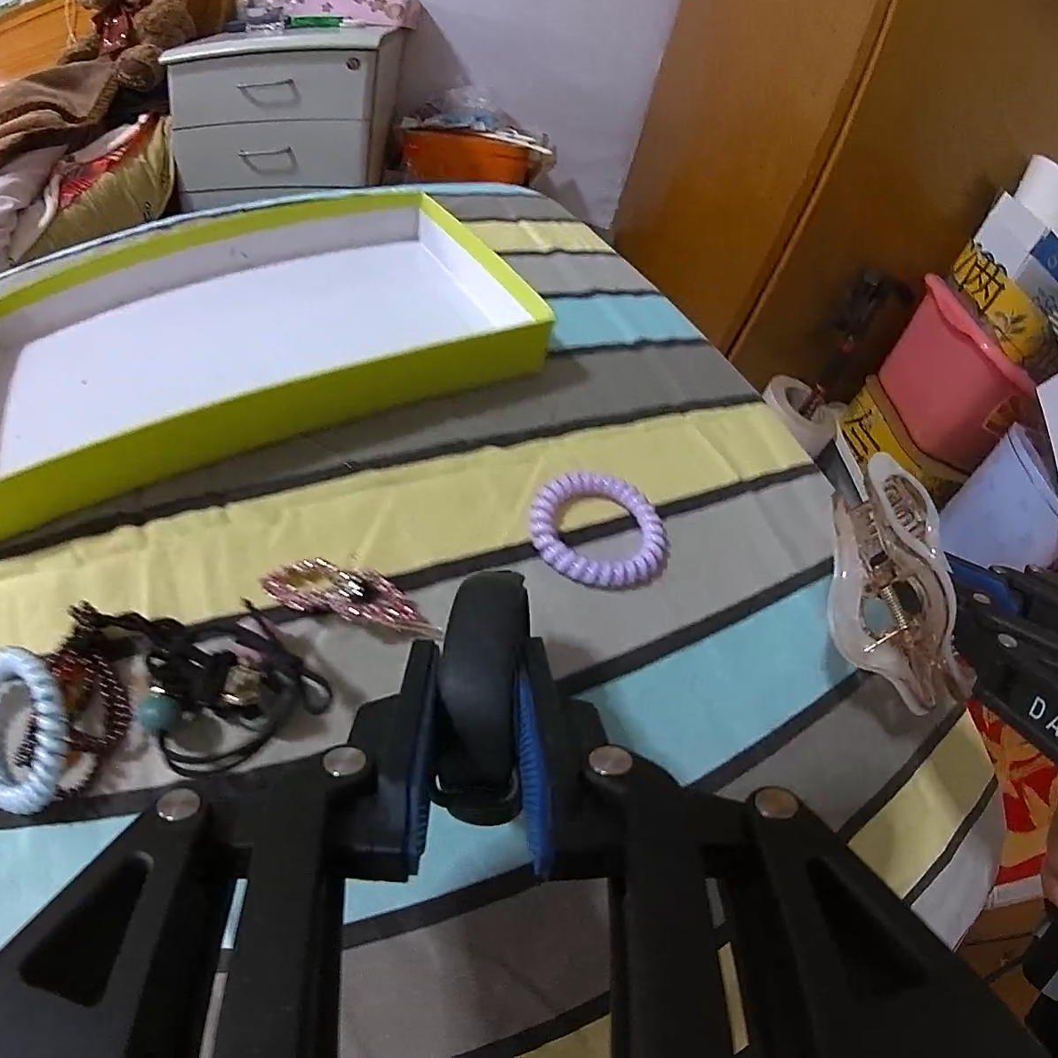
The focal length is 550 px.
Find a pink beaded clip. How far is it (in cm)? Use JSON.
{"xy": [340, 597], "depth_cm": 16.7}
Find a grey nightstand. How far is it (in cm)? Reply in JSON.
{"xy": [278, 125], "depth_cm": 74.6}
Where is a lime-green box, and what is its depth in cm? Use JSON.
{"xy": [243, 428], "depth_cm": 19.1}
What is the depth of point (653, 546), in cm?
20.0
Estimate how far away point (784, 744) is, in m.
0.165
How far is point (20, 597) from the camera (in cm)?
14.9
